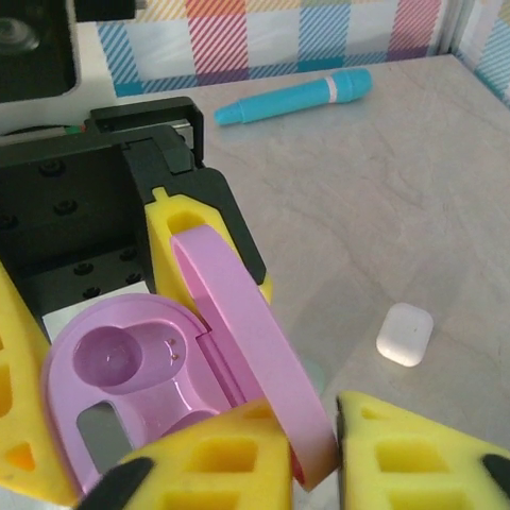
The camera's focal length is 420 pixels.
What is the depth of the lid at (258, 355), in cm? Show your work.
True size ≈ 5.2 cm
Endpoints: (189, 230), (326, 476)
Size in the image = √((326 − 189)² + (476 − 230)²) = 282 px
Depth = focal length × true size / size in the image = 420 × 5.2 / 282 = 7.7 cm
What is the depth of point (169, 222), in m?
0.114
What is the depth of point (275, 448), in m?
0.067
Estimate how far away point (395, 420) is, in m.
0.075
